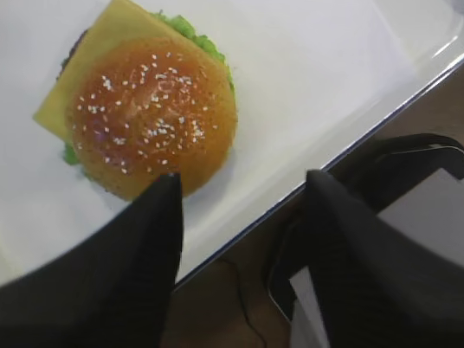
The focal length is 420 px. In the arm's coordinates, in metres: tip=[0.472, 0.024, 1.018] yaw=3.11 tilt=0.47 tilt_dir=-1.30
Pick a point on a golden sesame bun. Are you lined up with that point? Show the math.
Golden sesame bun: at (151, 118)
Where the gripper would land: (272, 180)
Offset right in the picture ≈ -0.056 m
Offset up in the picture ≈ 0.036 m
Picture right, in the arm's axes = (cos(yaw), sin(yaw)) = (cos(3.11), sin(3.11)) = (-1.000, 0.032)
Picture up, in the arm's axes = (-sin(yaw), cos(yaw)) = (-0.032, -1.000)
Move = offset right · picture right + offset up · picture up = -0.056 · (-1.000, 0.032) + 0.036 · (-0.032, -1.000) = (0.055, -0.038) m
Target = tip + move = (0.472, 0.024) + (0.055, -0.038) = (0.527, -0.014) m
Length of the move = √(0.055² + (-0.038)²) = 0.067 m
Lined up (within 0.02 m)? 0.067 ≥ 0.02, so no
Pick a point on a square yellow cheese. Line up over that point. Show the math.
Square yellow cheese: at (90, 46)
Where the gripper would land: (272, 180)
Offset right in the picture ≈ -0.102 m
Offset up in the picture ≈ 0.080 m
Picture right, in the arm's axes = (cos(yaw), sin(yaw)) = (cos(3.11), sin(3.11)) = (-1.000, 0.032)
Picture up, in the arm's axes = (-sin(yaw), cos(yaw)) = (-0.032, -1.000)
Move = offset right · picture right + offset up · picture up = -0.102 · (-1.000, 0.032) + 0.080 · (-0.032, -1.000) = (0.099, -0.083) m
Target = tip + move = (0.472, 0.024) + (0.099, -0.083) = (0.571, -0.059) m
Length of the move = √(0.099² + (-0.083)²) = 0.129 m
Lined up to begin with (within 0.02 m)? 0.129 ≥ 0.02, so no
